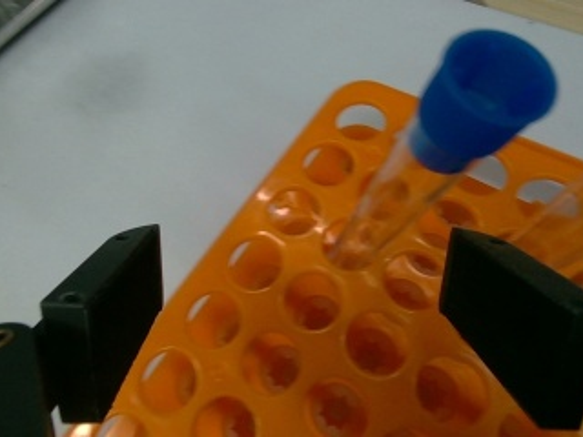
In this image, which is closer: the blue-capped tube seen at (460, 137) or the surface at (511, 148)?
blue-capped tube seen at (460, 137)

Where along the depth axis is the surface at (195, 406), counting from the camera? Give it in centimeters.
11.4

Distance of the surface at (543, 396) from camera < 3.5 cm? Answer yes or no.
No

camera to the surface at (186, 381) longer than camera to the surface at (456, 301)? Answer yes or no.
Yes

